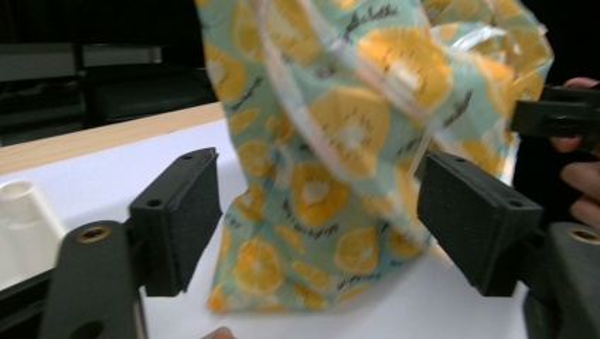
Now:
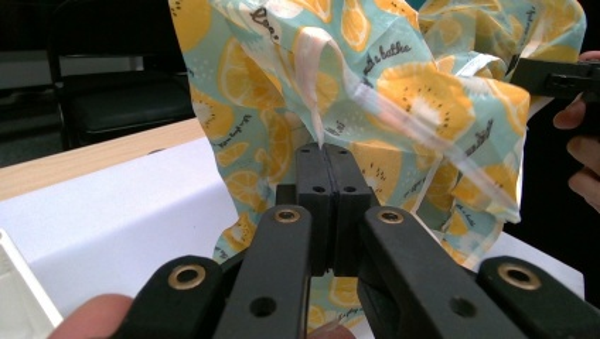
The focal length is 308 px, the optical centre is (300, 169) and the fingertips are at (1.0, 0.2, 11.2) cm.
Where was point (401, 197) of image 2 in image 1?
[394, 153]
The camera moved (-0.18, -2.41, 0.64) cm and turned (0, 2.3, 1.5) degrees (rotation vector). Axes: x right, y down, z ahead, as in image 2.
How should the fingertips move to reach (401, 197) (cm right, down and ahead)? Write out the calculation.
In image 1: (394, 153)
Lens distortion: small
Corrected for the turn = (394, 153) rotated by (0, -2.3, -1.5) degrees = (380, 151)
Shift in y = 151 - 197 = -46 px
Pixels from centre = 151 - 169 = -18 px
Depth = (focal length × move down - pixels from centre × move ahead) / shift = (308 × (-2.41) - (-18) × 0.64) / (-46) = (-742.28 - (-11.52)) / (-46) = -730.76 / (-46) = 15.9 cm
Right of the camera = (x - centre x) × depth / focal length = (401 - 300) × 15.9 / 308 = 5.2 cm
Down from the camera = (y - centre y) × depth / focal length = (197 - 169) × 15.9 / 308 = 1.4 cm
Offset = (right, down, depth) - fingertips = (5.2, 1.4, 15.9) - (1.0, 0.2, 11.2) = (4.2, 1.2, 4.7) cm
Between the fingers? no
